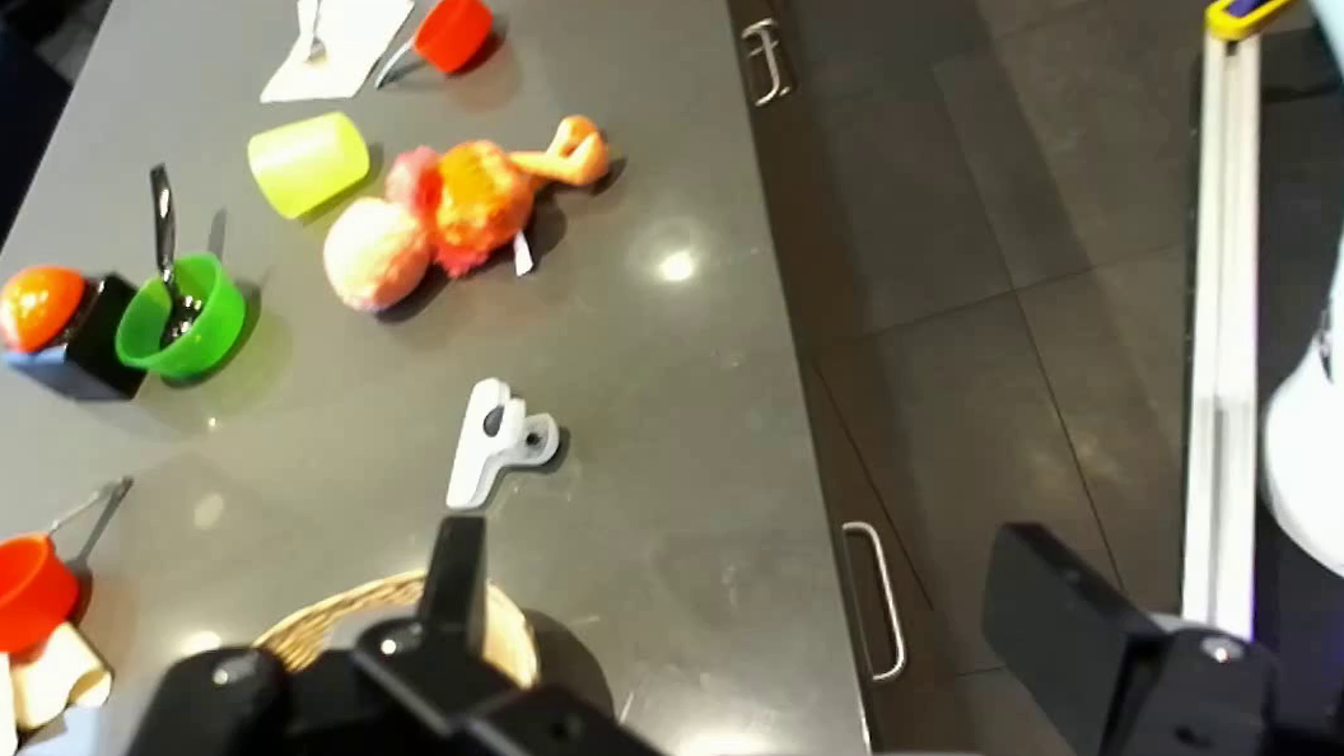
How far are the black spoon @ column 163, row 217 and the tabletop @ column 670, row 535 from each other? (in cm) ~60.1 centimetres
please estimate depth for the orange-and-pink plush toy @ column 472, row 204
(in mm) Estimated at 646 millimetres.
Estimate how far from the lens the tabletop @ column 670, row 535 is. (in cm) Somewhere near 51.3 centimetres.
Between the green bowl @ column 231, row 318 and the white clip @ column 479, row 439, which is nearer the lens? Going with the white clip.
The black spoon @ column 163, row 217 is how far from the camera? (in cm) I'd say 84.8 centimetres.
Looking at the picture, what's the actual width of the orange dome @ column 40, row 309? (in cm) About 8.4 centimetres, judging by the image.
